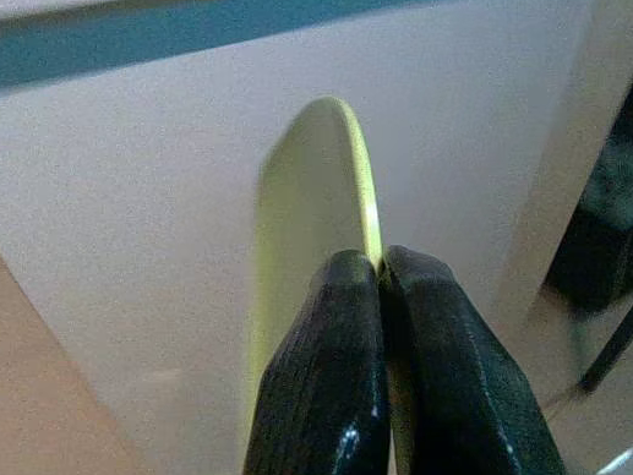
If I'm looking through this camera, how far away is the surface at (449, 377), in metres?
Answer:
0.060 metres
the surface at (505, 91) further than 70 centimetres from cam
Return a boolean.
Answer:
false
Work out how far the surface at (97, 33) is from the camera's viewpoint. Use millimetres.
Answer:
290 millimetres
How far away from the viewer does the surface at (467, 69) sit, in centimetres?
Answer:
43.0 centimetres
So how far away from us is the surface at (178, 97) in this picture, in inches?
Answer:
13.3 inches
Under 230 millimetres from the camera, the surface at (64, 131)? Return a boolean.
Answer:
false
